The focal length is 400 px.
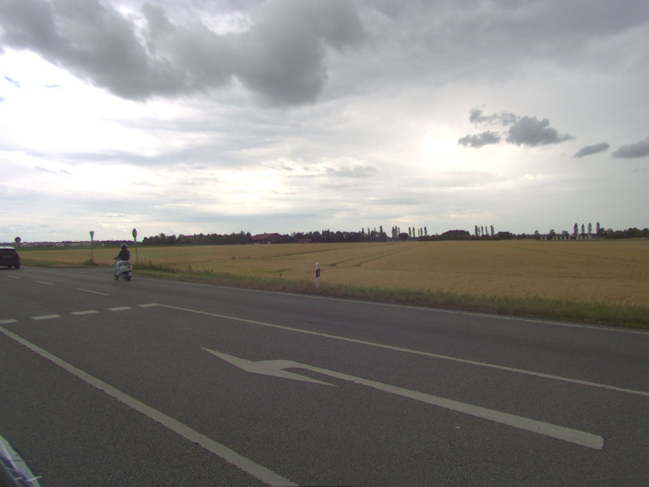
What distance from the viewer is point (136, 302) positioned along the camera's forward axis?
443 inches

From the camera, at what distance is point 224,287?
1561cm

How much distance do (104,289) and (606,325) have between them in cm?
1566

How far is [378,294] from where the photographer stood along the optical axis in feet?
38.5

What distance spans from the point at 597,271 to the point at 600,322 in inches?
822

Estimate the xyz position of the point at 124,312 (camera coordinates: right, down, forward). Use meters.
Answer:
(-4.75, 1.59, 9.58)

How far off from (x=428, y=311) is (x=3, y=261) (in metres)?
31.1

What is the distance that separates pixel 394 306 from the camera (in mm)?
10326

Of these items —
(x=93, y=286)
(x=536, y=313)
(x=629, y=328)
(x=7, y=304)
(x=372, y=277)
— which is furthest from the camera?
(x=372, y=277)

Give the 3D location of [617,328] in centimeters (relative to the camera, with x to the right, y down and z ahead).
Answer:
(536, 151, 745)

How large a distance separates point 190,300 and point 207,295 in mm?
1349

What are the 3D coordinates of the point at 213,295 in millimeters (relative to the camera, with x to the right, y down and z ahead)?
(-3646, 1644, 13243)

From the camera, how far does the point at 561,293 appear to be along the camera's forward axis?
1271cm

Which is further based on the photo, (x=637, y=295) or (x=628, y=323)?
(x=637, y=295)

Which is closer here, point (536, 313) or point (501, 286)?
point (536, 313)

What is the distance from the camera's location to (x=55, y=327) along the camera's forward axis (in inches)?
305

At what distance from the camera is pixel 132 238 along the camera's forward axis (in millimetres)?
27057

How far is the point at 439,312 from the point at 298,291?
542cm

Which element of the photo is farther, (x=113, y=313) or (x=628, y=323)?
(x=113, y=313)

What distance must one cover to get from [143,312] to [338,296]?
5.46 m

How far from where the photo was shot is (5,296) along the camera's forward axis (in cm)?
1287

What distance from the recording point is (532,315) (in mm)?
8771

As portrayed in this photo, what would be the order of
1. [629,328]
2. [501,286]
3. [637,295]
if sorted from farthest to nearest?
[501,286] > [637,295] > [629,328]
